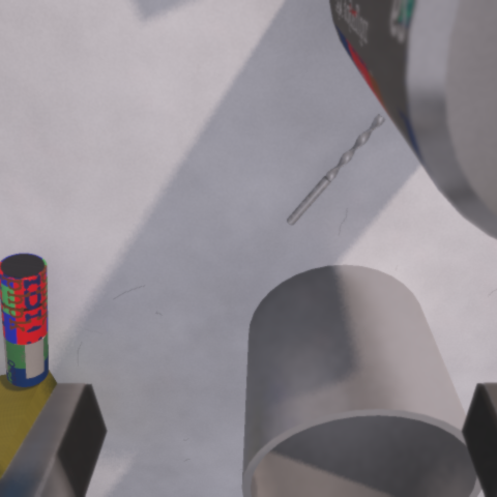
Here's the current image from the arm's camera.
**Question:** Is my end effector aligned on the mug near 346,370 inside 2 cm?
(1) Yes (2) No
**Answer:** (2)

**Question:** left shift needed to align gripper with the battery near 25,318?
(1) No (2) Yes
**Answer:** (2)

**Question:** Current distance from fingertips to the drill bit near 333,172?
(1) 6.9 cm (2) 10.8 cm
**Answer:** (2)

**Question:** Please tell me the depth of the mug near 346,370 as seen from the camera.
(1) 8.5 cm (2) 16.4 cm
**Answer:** (2)

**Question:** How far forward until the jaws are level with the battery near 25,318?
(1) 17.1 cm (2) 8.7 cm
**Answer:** (2)

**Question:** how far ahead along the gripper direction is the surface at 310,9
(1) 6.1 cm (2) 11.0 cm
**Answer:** (2)

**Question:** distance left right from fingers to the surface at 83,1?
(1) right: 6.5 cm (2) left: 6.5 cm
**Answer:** (2)

